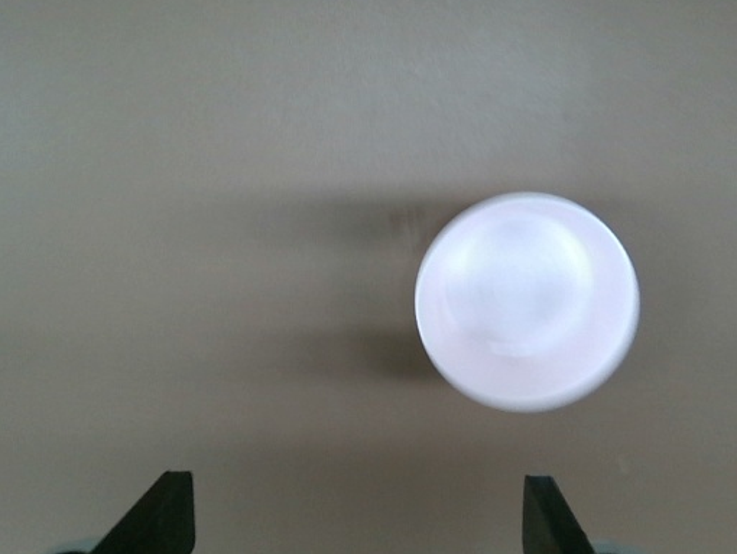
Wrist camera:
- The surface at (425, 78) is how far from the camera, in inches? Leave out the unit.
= 12.7
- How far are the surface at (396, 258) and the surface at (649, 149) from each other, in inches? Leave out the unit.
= 6.4
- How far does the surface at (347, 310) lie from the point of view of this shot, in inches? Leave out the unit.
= 14.3
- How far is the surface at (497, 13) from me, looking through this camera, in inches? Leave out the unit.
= 12.2
